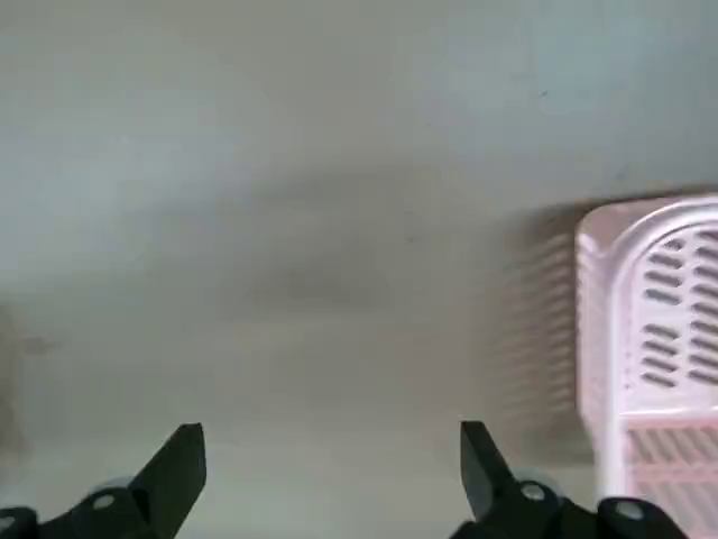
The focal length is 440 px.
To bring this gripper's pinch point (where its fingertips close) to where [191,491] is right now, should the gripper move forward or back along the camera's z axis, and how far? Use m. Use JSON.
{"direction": "back", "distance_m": 0.025}

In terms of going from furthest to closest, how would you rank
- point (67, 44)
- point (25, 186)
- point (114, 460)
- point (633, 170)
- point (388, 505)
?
point (114, 460)
point (388, 505)
point (25, 186)
point (67, 44)
point (633, 170)

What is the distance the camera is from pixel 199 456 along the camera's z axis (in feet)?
0.453

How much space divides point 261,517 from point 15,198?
0.499m

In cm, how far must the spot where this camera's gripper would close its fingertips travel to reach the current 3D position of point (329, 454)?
41.6

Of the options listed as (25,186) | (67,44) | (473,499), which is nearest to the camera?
(473,499)

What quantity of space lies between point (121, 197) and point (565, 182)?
453mm

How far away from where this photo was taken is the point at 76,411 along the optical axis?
578 mm

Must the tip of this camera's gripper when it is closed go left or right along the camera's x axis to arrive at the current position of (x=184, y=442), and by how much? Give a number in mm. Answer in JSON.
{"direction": "left", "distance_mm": 43}

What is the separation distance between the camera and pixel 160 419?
559 mm

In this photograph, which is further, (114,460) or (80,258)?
(114,460)

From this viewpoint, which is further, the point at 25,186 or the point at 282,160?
the point at 25,186

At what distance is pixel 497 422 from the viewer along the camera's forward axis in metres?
0.483

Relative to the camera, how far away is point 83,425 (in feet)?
1.915

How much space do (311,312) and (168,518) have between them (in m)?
0.362

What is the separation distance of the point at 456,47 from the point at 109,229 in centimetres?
40.8

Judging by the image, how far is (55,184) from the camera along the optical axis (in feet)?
1.564

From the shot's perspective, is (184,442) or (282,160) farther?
(282,160)

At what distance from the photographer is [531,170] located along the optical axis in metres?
0.396

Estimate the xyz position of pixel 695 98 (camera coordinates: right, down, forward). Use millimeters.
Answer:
(278, -144, 359)

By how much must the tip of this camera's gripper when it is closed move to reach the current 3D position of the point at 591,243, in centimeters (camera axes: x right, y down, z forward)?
(19.2, -7.7, 18.7)

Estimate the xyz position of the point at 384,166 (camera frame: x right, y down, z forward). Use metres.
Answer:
(0.023, -0.100, 0.416)

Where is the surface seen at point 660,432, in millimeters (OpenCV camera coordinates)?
(299, 161, 429)

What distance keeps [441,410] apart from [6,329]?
1.822 ft

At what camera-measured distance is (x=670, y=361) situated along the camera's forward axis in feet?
1.407

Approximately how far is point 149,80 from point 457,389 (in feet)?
1.476

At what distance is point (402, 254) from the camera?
44.0 centimetres
